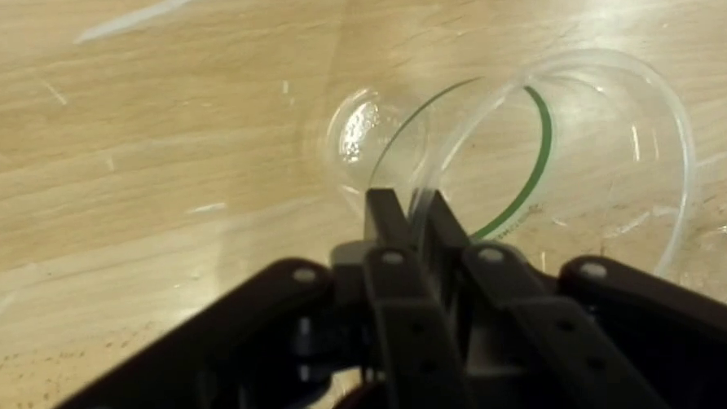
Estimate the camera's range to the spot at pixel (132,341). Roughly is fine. About 28 cm.
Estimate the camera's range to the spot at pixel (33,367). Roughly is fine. About 27 cm.
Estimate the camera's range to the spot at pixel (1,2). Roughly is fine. About 22 cm.
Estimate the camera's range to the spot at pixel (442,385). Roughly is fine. About 8 cm.
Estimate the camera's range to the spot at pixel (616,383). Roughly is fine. About 9 cm.
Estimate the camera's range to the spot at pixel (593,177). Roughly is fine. About 29 cm.
